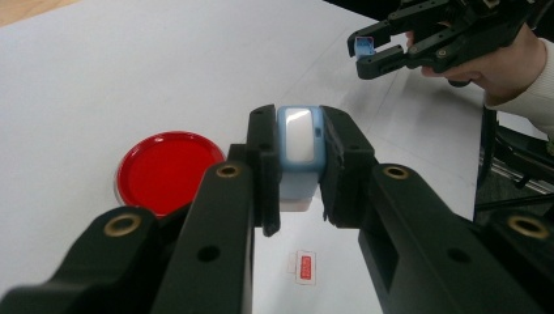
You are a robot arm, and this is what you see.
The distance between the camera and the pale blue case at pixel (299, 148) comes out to 100 mm.
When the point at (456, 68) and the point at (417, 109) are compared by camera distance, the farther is the point at (417, 109).
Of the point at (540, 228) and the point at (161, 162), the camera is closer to the point at (540, 228).
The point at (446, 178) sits 258 mm from the camera.
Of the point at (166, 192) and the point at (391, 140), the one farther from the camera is the point at (391, 140).
